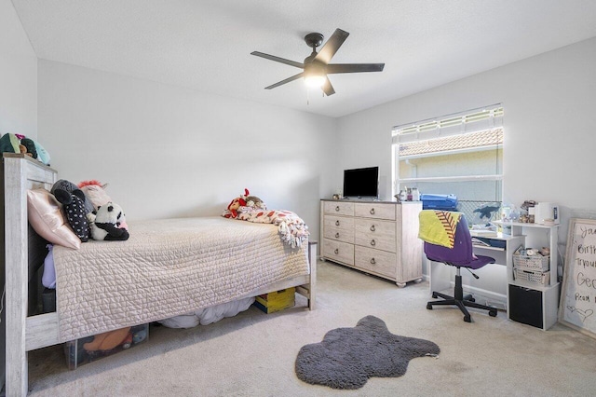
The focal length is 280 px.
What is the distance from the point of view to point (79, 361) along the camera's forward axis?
5.89 ft

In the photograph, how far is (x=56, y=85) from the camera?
2.78 m

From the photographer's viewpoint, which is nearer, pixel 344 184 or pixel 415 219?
pixel 415 219

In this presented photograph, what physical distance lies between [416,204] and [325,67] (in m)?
2.10

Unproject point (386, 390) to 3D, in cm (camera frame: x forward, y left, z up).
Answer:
(158, -50, -107)

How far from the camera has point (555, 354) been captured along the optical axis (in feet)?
6.28

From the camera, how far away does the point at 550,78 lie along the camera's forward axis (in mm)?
2588

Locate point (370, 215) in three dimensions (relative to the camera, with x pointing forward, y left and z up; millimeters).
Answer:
(3705, -949, -227)

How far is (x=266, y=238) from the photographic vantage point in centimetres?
245

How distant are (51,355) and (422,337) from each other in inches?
103

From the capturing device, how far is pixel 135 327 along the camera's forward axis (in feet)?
6.65

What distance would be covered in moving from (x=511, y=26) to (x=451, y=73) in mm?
898

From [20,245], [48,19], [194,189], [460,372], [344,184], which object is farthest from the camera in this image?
[344,184]

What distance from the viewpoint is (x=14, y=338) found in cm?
144

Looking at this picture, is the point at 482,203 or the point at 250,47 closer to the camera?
the point at 250,47

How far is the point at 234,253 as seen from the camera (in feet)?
7.30

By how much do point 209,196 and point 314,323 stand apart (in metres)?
2.14

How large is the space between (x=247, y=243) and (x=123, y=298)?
907mm

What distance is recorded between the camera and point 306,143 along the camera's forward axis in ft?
15.1

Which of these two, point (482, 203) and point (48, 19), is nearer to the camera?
point (48, 19)

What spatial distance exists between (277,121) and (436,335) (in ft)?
11.0

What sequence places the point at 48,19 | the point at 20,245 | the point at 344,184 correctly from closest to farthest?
1. the point at 20,245
2. the point at 48,19
3. the point at 344,184

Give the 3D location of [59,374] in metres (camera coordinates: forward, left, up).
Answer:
(1.71, 1.45, -1.06)
